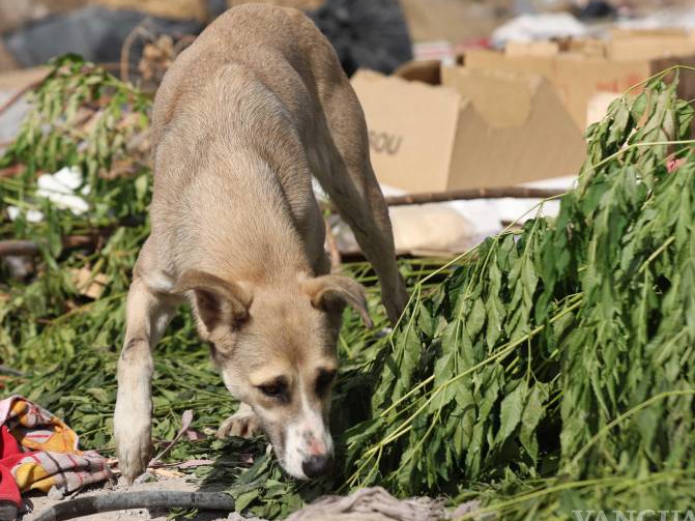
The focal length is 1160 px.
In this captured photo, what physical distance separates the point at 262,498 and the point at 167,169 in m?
1.45

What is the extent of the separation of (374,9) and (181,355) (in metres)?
6.93

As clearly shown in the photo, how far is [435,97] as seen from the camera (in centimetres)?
747

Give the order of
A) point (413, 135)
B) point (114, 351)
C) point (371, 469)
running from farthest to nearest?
1. point (413, 135)
2. point (114, 351)
3. point (371, 469)

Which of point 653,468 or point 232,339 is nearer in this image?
point 653,468

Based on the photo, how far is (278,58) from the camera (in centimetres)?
531

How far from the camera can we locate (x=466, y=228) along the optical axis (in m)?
6.98

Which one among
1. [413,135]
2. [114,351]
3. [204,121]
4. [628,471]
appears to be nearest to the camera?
[628,471]

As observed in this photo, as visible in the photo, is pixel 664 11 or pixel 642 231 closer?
pixel 642 231

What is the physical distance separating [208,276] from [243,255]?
37 centimetres

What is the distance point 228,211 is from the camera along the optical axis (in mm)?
4408

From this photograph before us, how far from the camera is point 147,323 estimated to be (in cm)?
464

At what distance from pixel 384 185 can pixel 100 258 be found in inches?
81.4

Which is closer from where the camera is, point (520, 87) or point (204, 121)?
point (204, 121)

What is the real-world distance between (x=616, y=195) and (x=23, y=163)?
183 inches

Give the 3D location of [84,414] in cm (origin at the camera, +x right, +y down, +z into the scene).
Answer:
(-122, 72, 530)

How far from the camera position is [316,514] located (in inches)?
152

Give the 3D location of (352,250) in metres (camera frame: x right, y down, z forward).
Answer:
(0.03, -0.06, 6.92)

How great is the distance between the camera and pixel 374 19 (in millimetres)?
12047

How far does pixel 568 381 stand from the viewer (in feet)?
12.1

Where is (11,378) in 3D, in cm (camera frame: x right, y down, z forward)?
(-175, 62, 595)

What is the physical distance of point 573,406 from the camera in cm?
361

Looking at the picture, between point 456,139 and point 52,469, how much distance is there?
3.74m
